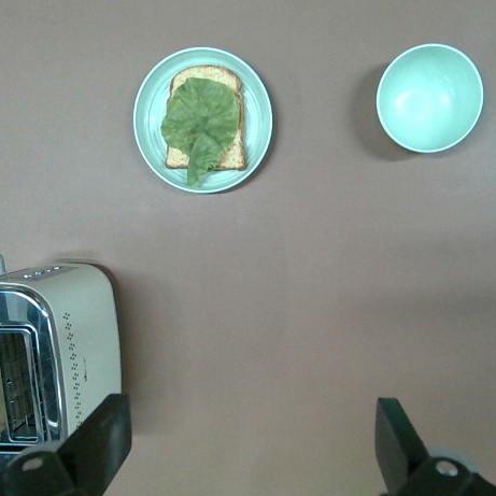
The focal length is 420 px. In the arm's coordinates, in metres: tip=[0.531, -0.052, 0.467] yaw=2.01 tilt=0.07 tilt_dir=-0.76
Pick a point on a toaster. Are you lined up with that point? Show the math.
Toaster: pixel (43, 322)
Where the gripper would land: (294, 268)
Error right in the picture: about -0.286 m
Error up in the picture: about -0.038 m
Picture right, in the arm's axes = (cos(yaw), sin(yaw)) = (cos(2.01), sin(2.01)) = (-0.425, 0.905)
Picture up, in the arm's axes = (-sin(yaw), cos(yaw)) = (-0.905, -0.425)
Move = error right * picture right + error up * picture up = -0.286 * (-0.425, 0.905) + (-0.038) * (-0.905, -0.425) = (0.156, -0.243) m
Goal = tip + move = (0.531, -0.052) + (0.156, -0.243) = (0.687, -0.295) m
Distance to move = sqrt(0.156^2 + (-0.243)^2) = 0.289 m
Lined up (within 0.02 m)? 0.289 >= 0.02, so no
